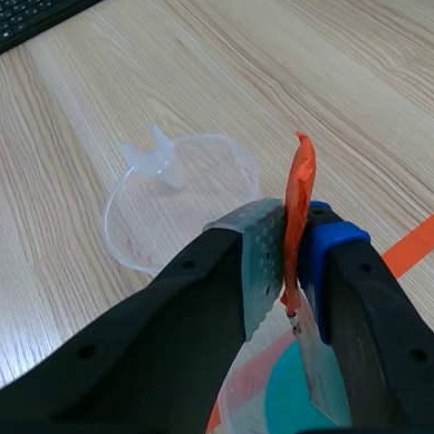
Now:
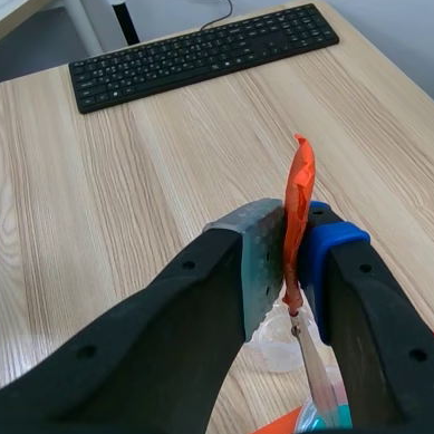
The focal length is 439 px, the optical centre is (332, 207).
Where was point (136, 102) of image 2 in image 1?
[34, 39]
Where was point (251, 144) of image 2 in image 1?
[173, 50]
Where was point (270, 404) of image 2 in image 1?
hidden
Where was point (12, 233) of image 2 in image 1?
out of view
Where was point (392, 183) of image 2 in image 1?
[351, 50]
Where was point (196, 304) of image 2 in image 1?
on the gripper
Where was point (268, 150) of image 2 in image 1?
[193, 51]
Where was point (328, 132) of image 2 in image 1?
[264, 13]
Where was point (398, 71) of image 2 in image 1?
out of view
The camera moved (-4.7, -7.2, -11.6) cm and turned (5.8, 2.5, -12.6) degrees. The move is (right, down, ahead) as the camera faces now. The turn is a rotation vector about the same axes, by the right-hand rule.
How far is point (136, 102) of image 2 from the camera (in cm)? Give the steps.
In image 1: (34, 39)
Lens distortion: too large to triangulate
Depth ≈ 64.9 cm
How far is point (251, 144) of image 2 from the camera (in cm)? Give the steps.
In image 1: (173, 50)
Lens distortion: small
Corrected for the turn = (173, 50) rotated by (-5.8, -2.5, 12.6) degrees = (190, 64)
Parallax in y = 64 − 144 = -80 px
Pixels from centre = 64 − 207 = -143 px
Depth = (focal length × move down − pixels from centre × move ahead) / parallax = (439 × (-7.2) − (-143) × (-11.6)) / (-80) = (-3160.8 − 1658.8) / (-80) = -4819.6 / (-80) = 60.2 cm
